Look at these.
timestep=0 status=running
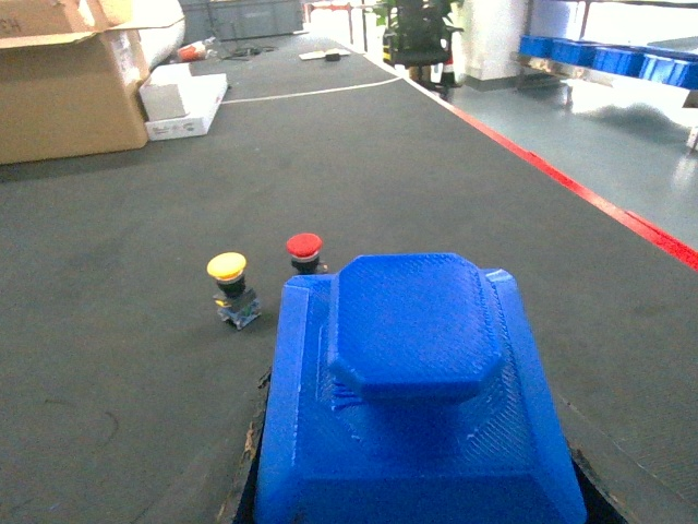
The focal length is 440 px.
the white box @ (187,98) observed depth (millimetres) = 1118
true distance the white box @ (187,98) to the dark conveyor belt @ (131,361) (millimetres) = 872
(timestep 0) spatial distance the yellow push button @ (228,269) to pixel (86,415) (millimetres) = 186
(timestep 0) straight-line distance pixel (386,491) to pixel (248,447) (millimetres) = 22
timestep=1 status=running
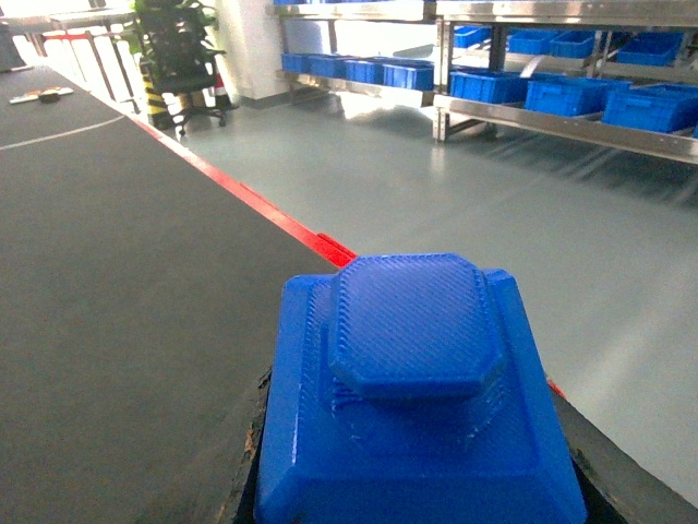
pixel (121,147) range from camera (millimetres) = 1082
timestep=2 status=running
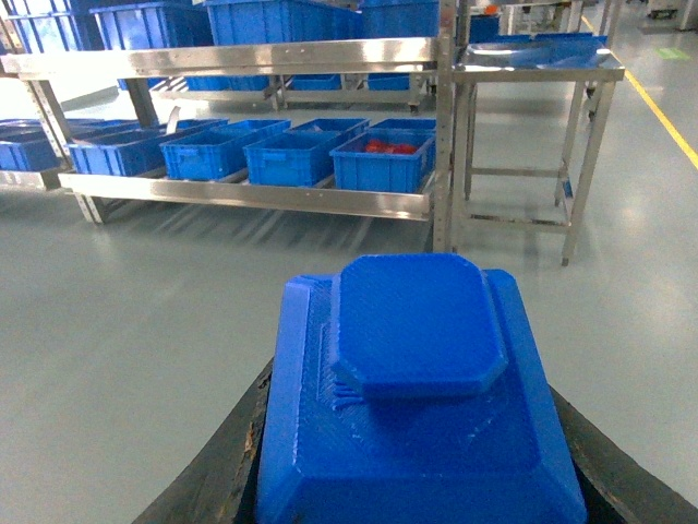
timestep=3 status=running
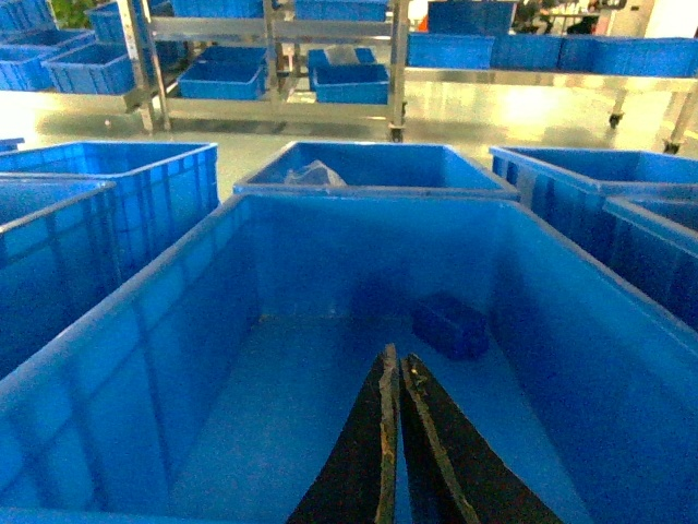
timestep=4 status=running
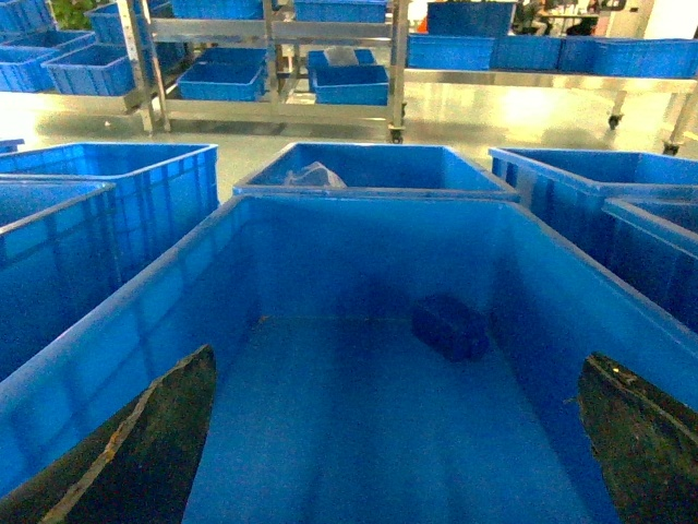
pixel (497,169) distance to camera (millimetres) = 893
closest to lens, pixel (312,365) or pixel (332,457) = pixel (332,457)
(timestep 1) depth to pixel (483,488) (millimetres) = 60
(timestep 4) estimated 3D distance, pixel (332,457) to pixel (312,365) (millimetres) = 124
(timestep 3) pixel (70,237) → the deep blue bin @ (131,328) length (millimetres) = 275
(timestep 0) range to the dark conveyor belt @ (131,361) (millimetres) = 459
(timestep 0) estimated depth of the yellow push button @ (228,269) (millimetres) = 450
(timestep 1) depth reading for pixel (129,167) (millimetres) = 971
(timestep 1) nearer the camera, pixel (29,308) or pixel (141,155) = pixel (29,308)
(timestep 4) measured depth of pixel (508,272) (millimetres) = 469
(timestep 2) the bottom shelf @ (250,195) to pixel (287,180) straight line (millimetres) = 176
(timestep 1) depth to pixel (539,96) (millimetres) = 2543
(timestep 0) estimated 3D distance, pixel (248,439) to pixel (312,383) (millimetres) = 13
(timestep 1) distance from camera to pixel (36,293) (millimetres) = 586
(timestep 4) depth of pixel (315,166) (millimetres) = 759
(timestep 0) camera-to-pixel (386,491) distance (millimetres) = 63
